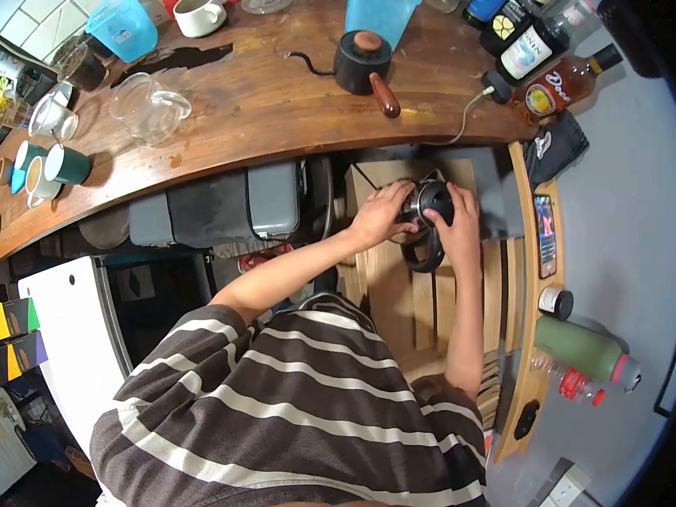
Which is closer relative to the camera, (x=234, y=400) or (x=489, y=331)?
(x=234, y=400)

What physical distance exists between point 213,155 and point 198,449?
359 millimetres

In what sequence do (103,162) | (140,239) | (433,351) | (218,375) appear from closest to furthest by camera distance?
(218,375)
(103,162)
(140,239)
(433,351)

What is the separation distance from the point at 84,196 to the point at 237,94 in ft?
1.124

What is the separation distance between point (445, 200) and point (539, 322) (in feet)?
1.092

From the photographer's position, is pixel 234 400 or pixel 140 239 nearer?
pixel 234 400

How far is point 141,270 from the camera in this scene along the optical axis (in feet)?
3.127

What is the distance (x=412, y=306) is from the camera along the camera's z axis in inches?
27.57

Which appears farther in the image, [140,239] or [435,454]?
[140,239]

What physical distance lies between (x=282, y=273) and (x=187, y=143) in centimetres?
24.9

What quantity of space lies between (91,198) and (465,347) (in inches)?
27.59

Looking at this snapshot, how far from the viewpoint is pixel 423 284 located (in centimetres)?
68.5

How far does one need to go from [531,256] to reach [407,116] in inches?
13.91

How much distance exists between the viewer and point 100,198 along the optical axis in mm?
302

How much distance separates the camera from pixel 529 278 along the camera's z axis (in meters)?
0.418

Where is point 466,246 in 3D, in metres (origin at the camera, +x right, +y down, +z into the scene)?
(0.210, -0.011, 0.387)

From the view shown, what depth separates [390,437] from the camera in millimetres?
212

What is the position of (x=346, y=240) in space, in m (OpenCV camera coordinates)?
(0.015, -0.022, 0.436)

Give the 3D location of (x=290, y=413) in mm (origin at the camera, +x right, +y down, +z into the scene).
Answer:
(-40, 149, 206)

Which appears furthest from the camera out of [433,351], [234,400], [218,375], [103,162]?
[433,351]

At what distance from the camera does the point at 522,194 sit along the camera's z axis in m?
0.410

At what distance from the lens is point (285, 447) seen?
16.9 centimetres

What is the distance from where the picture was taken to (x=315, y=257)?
404 millimetres
